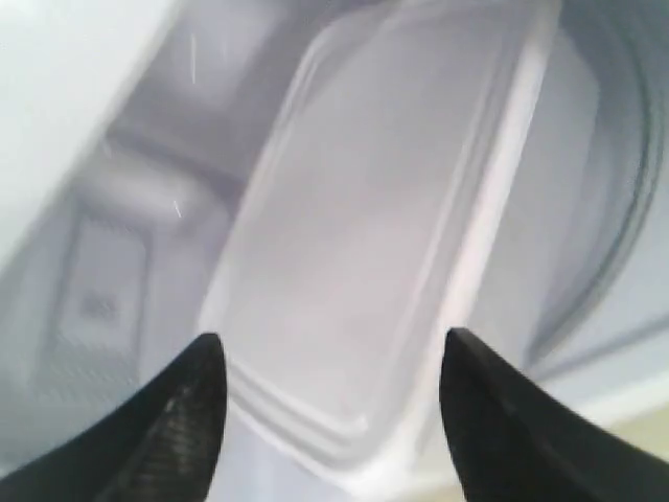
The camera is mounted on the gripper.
Query: Roughly how far is pixel (405, 30) from pixel (547, 213) in the actual scene? Answer in cm. Return JSON.
Result: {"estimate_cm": 8.9}
Query: Depth reading at pixel (323, 181)? Answer in cm. Return JSON.
Result: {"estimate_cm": 20.0}
Query: Identify the one closer to the camera: pixel (539, 364) or pixel (197, 456). Return JSON.
Result: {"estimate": "pixel (197, 456)"}
Query: Depth of pixel (620, 345) from the viewer? Answer in cm. Return JSON.
Result: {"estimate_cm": 17.1}
Query: From this vantage point, how far off is pixel (547, 213)? Answer in cm. Return JSON.
Result: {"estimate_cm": 20.0}
